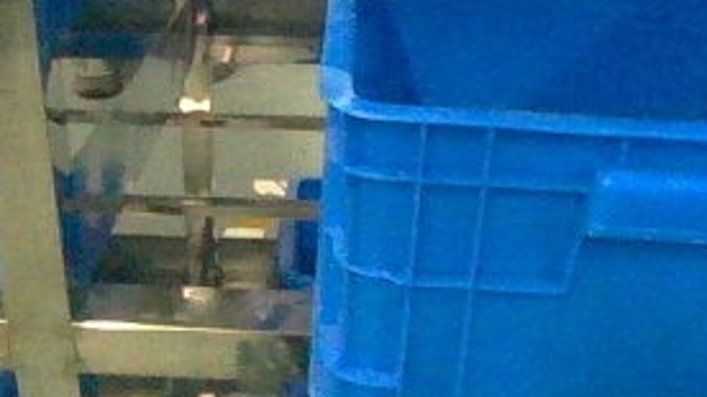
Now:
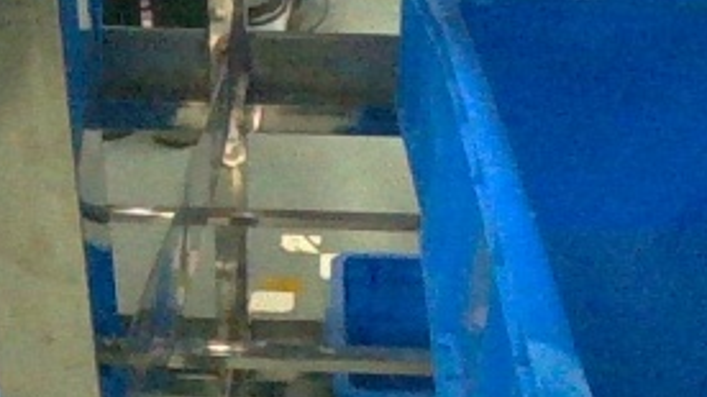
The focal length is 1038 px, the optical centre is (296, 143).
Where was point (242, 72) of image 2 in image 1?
[203, 6]
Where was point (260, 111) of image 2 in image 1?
[226, 45]
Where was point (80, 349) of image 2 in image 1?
[32, 98]
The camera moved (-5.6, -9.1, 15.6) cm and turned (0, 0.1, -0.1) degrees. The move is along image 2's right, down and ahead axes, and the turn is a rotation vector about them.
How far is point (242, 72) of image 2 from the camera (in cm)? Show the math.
Match in image 1: (203, 6)
Lens distortion: small
Corrected for the turn = (203, 6) rotated by (0, -0.1, 0.1) degrees = (201, 6)
Shift in y = 6 - 72 = -66 px
Pixels from centre = 6 - 143 = -137 px
Depth = (focal length * move down - pixels from centre * move ahead) / shift = (1038 * (-9.1) - (-137) * 15.6) / (-66) = (-9445.8 - (-2137.2)) / (-66) = -7308.6 / (-66) = 110.7 cm
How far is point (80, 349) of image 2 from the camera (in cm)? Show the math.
Match in image 1: (32, 98)
Lens distortion: small
Corrected for the turn = (32, 98) rotated by (0, -0.1, 0.1) degrees = (30, 98)
Shift in y = 98 - 349 = -251 px
Pixels from centre = 98 - 143 = -45 px
Depth = (focal length * move down - pixels from centre * move ahead) / shift = (1038 * (-9.1) - (-45) * 15.6) / (-251) = (-9445.8 - (-702)) / (-251) = -8743.8 / (-251) = 34.8 cm
